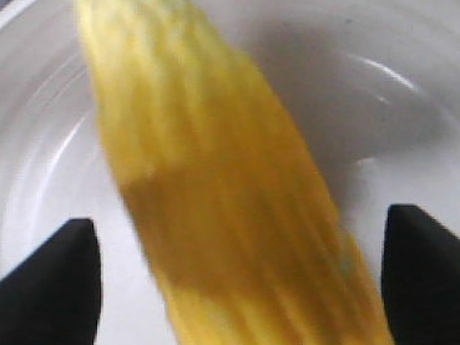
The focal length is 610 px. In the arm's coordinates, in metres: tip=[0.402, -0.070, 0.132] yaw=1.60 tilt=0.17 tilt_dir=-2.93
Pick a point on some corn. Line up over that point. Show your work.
Corn: at (268, 288)
Going straight down, the gripper lands at: (239, 250)
Offset right in the image ≈ 0.006 m
Offset up in the image ≈ -0.005 m
Image right, in the arm's axes = (cos(yaw), sin(yaw)) = (cos(1.60), sin(1.60)) = (-0.029, 1.000)
Image up, in the arm's axes = (-sin(yaw), cos(yaw)) = (-1.000, -0.029)
Move = offset right * image right + offset up * image up = 0.006 * (-0.029, 1.000) + (-0.005) * (-1.000, -0.029) = (0.005, 0.006) m
Goal = tip + move = (0.402, -0.070) + (0.005, 0.006) = (0.407, -0.064) m
Length of the move = sqrt(0.005^2 + 0.006^2) = 0.008 m
Lined up already (within 0.02 m)? 0.008 < 0.02, so yes
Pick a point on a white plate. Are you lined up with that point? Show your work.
White plate: at (440, 95)
Going straight down, the gripper lands at: (239, 250)
Offset right in the image ≈ 0.052 m
Offset up in the image ≈ 0.023 m
Image right, in the arm's axes = (cos(yaw), sin(yaw)) = (cos(1.60), sin(1.60)) = (-0.029, 1.000)
Image up, in the arm's axes = (-sin(yaw), cos(yaw)) = (-1.000, -0.029)
Move = offset right * image right + offset up * image up = 0.052 * (-0.029, 1.000) + 0.023 * (-1.000, -0.029) = (-0.025, 0.051) m
Goal = tip + move = (0.402, -0.070) + (-0.025, 0.051) = (0.377, -0.019) m
Length of the move = sqrt((-0.025)^2 + 0.051^2) = 0.057 m
Lined up (within 0.02 m)? 0.057 >= 0.02, so no
